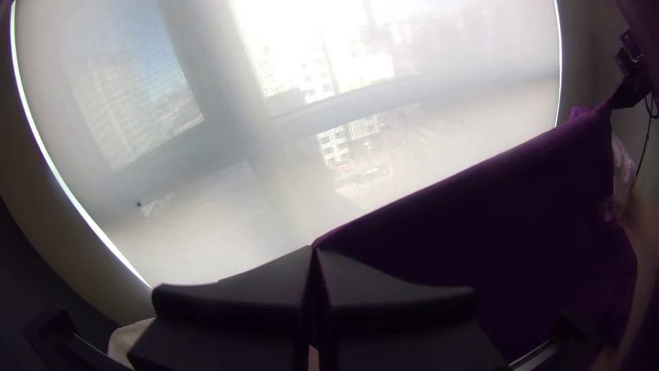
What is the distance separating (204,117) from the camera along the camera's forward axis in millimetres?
427

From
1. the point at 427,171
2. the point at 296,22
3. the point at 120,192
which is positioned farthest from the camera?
the point at 427,171

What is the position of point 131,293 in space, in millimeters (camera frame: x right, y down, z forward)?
(-688, 391, 638)

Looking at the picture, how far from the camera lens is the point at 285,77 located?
0.427 metres

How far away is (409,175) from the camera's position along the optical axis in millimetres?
609

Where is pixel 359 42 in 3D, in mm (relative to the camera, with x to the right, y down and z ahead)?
(96, -305, 415)

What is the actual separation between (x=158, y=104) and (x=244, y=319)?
504 mm

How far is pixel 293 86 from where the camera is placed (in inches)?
17.27

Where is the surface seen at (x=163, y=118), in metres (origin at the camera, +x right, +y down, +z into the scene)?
(-0.310, -0.148, 0.404)

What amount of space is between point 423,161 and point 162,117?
647 millimetres

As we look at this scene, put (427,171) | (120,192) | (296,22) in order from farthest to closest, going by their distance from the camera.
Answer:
(427,171) > (120,192) > (296,22)

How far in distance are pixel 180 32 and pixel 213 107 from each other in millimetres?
177

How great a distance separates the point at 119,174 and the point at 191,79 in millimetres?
297

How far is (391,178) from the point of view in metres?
0.603

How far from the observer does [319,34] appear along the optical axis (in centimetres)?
39.3

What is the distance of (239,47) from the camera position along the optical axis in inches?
14.81

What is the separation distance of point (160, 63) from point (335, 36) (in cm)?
35.4

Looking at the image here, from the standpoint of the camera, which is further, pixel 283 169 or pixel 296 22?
pixel 283 169

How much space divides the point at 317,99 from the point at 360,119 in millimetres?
108

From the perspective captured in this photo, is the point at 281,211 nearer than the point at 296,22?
No

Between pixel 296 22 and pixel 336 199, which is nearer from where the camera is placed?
pixel 296 22

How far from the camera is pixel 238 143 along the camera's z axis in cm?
47.0

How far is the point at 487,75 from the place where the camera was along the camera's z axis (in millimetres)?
496
